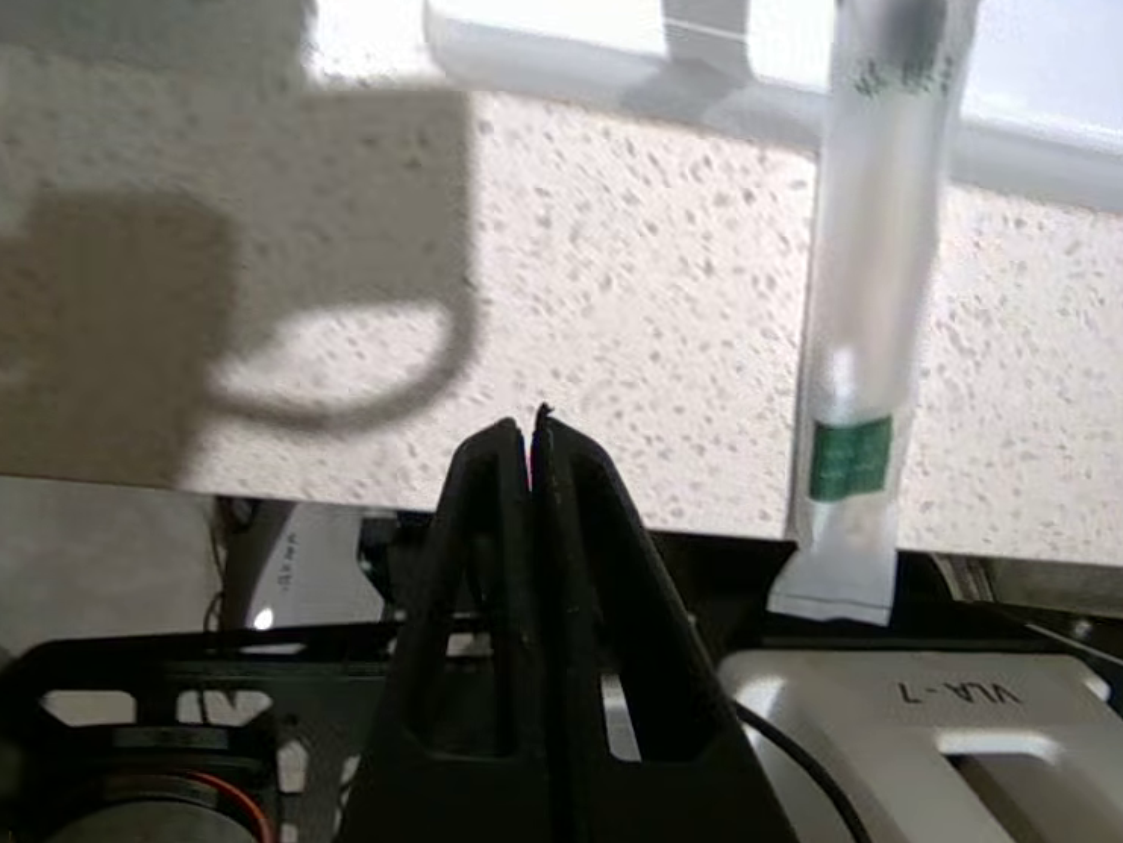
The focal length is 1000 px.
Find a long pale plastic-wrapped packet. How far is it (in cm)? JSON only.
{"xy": [907, 3], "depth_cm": 25.4}
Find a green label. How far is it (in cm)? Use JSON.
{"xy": [852, 448], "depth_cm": 31.8}
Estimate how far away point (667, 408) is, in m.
0.317
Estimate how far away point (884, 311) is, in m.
0.296
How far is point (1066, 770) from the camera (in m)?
0.409
